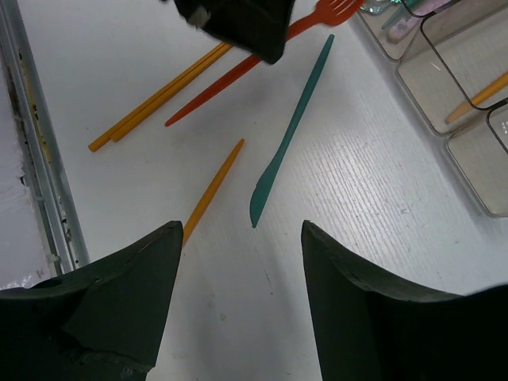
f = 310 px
Question: Is the teal knife seen at <263, 186> leftwards compared to the claw? Yes or no?
Answer: no

Question: Measure how far the orange spoon is from the gripper's fingertips. Measure in centimetres. Number only.
Answer: 15.2

Question: What depth would a depth sensor at the camera report for the teal knife seen at <263, 186>, in centimetres? Number only.
Answer: 27.9

